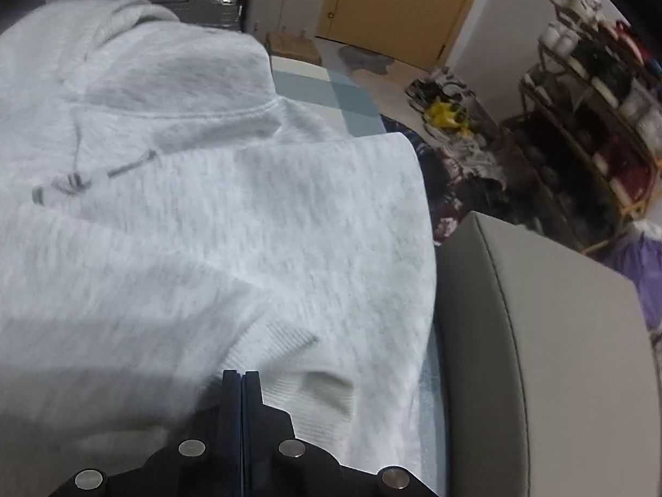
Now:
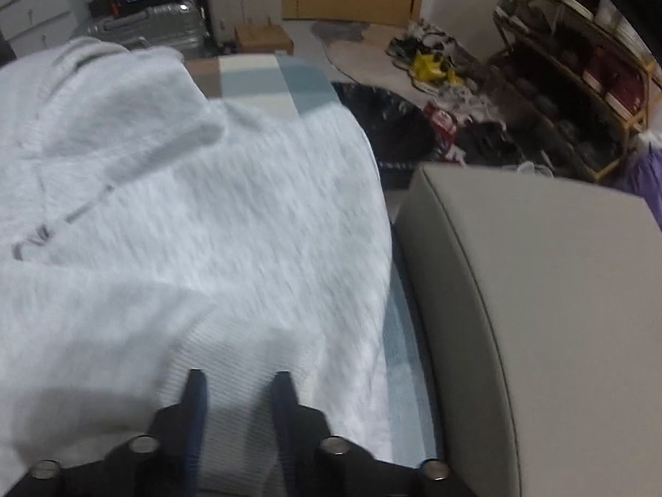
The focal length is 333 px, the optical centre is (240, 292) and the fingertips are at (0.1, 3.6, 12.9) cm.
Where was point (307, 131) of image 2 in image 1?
[375, 151]
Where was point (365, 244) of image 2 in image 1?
[415, 272]
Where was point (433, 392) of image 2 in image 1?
[447, 419]
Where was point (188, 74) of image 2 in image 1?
[267, 61]
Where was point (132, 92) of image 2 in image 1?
[205, 61]
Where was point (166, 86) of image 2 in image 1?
[243, 66]
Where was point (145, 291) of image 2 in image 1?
[197, 273]
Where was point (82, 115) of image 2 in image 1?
[144, 69]
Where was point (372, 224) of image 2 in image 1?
[422, 255]
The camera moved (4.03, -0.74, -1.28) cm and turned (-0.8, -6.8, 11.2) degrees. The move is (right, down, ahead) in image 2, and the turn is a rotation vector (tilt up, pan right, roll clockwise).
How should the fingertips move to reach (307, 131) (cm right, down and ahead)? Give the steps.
Match in image 1: (375, 151)
Lens distortion: too large to triangulate
Depth by eye ≈ 17.1 cm
Right of the camera ≈ 3.8 cm
Down from the camera ≈ -9.2 cm
From the fingertips = (right, down, depth) - fingertips = (3.8, -9.2, 17.1) - (0.1, 3.6, 12.9) = (3.7, -12.8, 4.2) cm
Between the fingers? no
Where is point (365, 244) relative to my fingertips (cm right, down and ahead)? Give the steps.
Match in image 1: (415, 272)
Lens distortion: too large to triangulate
Depth by eye ≈ 15.2 cm
Right of the camera ≈ 6.0 cm
Down from the camera ≈ -2.3 cm
From the fingertips = (right, down, depth) - fingertips = (6.0, -2.3, 15.2) - (0.1, 3.6, 12.9) = (5.9, -5.9, 2.3) cm
Between the fingers? no
